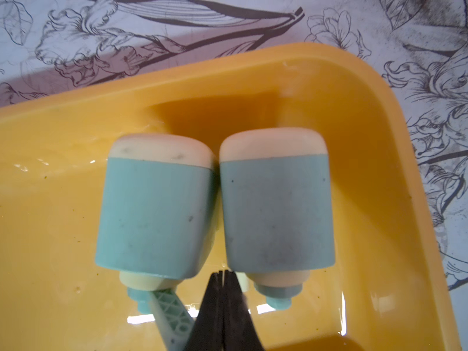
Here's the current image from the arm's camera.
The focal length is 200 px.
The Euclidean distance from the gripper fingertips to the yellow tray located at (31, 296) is 20.3 cm.
